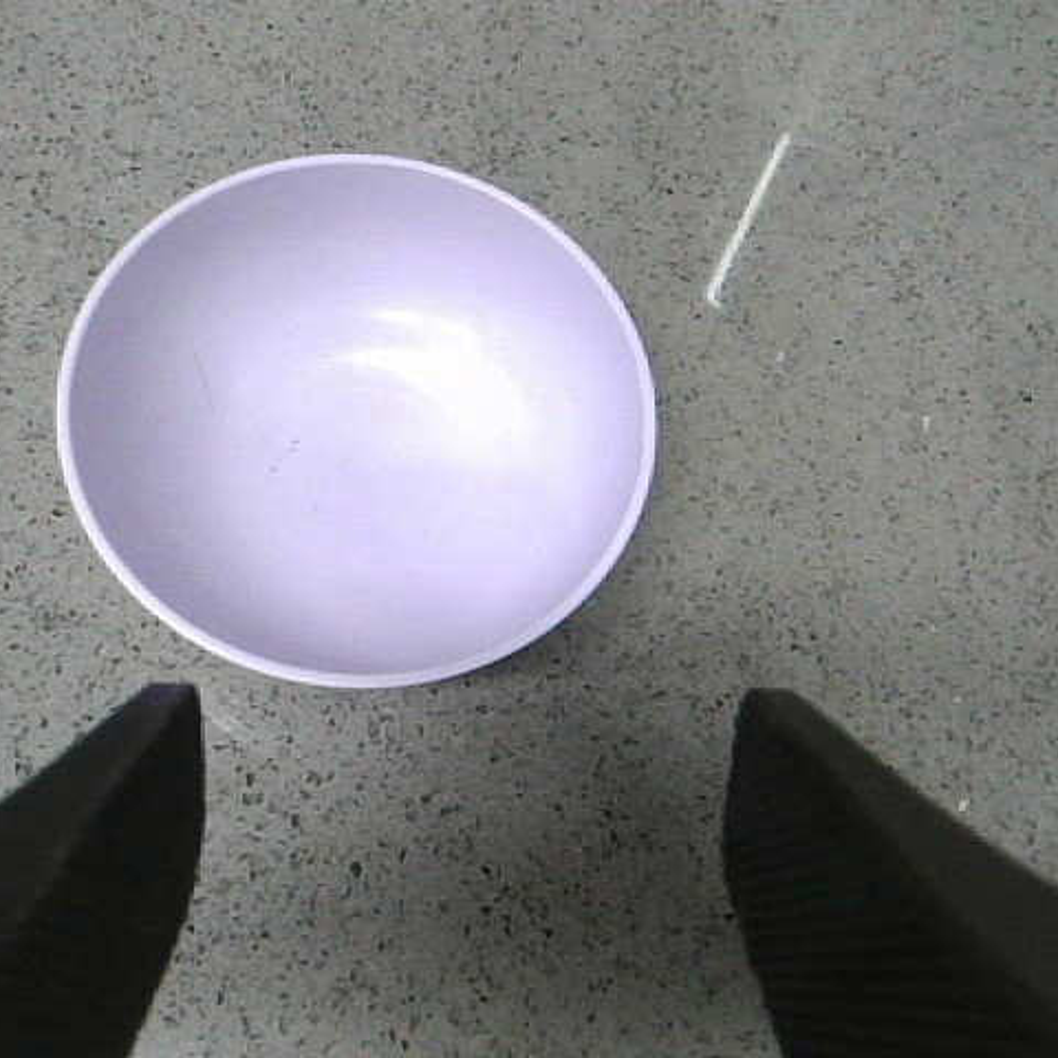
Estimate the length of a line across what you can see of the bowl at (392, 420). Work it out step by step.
Physical size ≈ 13.1 cm
Edge pixels: (58, 420), (653, 420)
Size in pixels = 653 − 58 = 595 px
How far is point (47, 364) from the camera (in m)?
0.305
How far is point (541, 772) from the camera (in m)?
0.277
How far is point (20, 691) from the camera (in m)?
0.270
